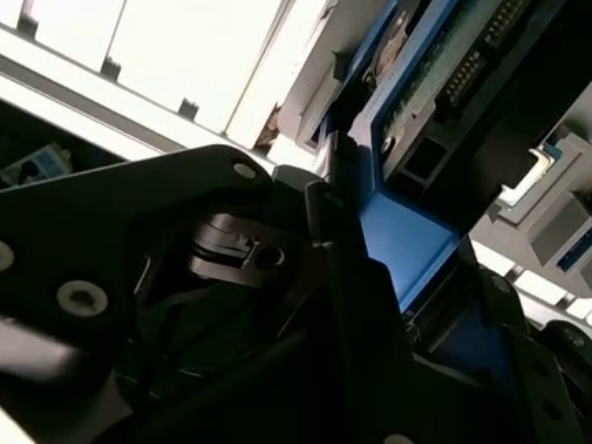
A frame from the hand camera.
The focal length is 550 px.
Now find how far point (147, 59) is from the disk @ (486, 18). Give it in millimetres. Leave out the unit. 188
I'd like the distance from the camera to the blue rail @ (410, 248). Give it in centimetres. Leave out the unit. 12.0
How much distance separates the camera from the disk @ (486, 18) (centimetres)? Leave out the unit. 11.1
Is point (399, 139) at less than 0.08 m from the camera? Nope.
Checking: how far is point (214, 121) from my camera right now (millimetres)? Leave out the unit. 273
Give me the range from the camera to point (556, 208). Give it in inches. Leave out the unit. 10.5
